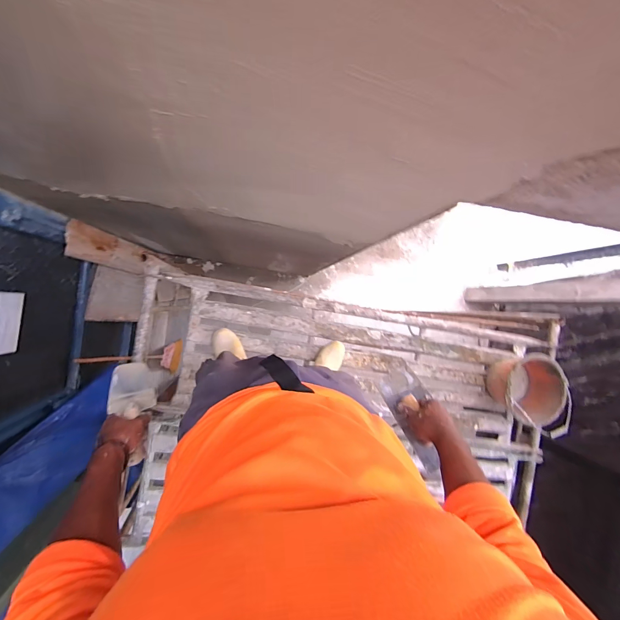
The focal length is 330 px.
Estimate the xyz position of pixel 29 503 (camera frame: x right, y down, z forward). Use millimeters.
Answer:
(-1343, 929, 1606)

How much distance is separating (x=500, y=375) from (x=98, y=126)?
177.3cm

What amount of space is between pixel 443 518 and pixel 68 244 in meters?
2.216

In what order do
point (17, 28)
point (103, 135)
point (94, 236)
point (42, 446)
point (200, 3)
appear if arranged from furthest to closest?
point (94, 236) > point (42, 446) > point (103, 135) > point (17, 28) > point (200, 3)

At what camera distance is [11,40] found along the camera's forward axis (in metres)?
0.876

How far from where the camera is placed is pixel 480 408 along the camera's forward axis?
58.40 inches

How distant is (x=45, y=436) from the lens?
5.693 ft

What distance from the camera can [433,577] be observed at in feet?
0.635

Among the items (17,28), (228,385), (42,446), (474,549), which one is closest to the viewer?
(474,549)

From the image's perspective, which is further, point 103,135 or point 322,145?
point 103,135

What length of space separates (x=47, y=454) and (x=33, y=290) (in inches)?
33.28

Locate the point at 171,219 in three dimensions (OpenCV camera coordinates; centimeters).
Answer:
(-100.0, -65.4, 242.3)

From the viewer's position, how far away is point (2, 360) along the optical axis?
1553mm

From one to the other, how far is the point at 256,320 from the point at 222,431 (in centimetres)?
93.1

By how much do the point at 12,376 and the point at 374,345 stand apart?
174.1cm

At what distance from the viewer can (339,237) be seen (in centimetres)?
128.4

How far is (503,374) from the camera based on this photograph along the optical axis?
1.392 meters

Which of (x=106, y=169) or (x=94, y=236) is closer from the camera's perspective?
(x=106, y=169)

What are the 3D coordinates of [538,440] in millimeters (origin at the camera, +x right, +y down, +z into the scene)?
(1007, 575, 1475)

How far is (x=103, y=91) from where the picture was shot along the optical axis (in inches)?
42.07

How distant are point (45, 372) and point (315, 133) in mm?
2047

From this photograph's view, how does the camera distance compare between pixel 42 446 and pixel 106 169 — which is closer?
pixel 106 169

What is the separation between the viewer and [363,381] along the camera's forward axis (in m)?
1.394
